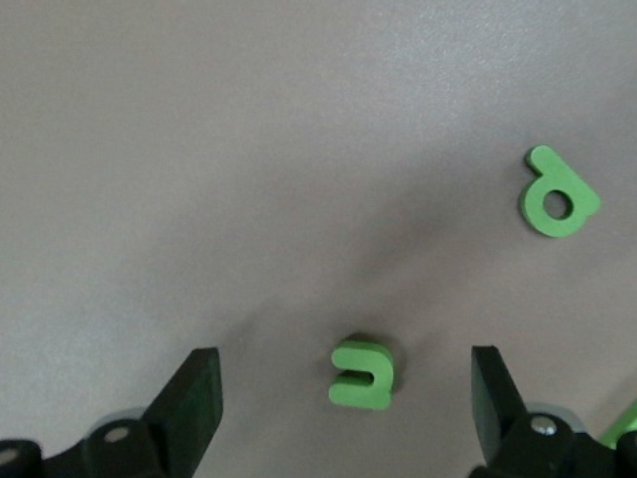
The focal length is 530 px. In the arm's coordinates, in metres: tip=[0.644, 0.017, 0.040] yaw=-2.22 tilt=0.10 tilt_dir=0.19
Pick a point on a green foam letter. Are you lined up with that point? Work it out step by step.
Green foam letter: pixel (360, 373)
Going straight down, the gripper lands at: (361, 317)
Gap right in the picture ≈ -0.001 m
Gap up in the picture ≈ -0.023 m
Picture right, in the arm's axes = (cos(yaw), sin(yaw)) = (cos(-2.22), sin(-2.22)) = (-0.605, -0.797)
Picture up, in the arm's axes = (-sin(yaw), cos(yaw)) = (0.797, -0.605)
Move = gap right * picture right + gap up * picture up = -0.001 * (-0.605, -0.797) + (-0.023) * (0.797, -0.605) = (-0.018, 0.015) m
Goal = tip + move = (0.644, 0.017) + (-0.018, 0.015) = (0.626, 0.032) m
Distance to move = sqrt((-0.018)^2 + 0.015^2) = 0.023 m
Lined up (within 0.02 m)? 0.023 >= 0.02, so no
